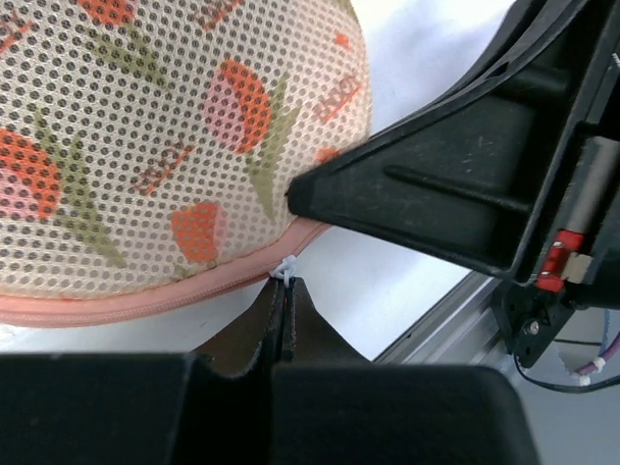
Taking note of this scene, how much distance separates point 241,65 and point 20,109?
6.6 centimetres

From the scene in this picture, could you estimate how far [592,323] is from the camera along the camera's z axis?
0.378 meters

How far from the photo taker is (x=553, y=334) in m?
0.328

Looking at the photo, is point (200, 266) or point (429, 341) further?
point (429, 341)

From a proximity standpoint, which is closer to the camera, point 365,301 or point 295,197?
point 295,197

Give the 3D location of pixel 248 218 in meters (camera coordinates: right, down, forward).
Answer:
(-0.023, -0.005, 0.146)

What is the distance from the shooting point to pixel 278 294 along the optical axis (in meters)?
0.122

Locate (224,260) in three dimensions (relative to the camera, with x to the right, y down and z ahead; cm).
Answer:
(-3.1, 1.0, 14.6)

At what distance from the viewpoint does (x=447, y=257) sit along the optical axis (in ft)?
0.444

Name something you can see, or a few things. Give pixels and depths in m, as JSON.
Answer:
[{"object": "pink zipper edging", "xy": [133, 300], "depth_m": 0.136}]

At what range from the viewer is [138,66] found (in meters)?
0.120

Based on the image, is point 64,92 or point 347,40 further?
point 347,40

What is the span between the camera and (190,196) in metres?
0.136

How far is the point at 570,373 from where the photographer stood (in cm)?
35.5

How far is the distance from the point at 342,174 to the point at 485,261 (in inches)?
2.23

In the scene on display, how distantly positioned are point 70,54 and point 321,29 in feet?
0.277

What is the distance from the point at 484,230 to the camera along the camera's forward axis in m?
0.140

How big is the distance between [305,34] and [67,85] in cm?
8.0
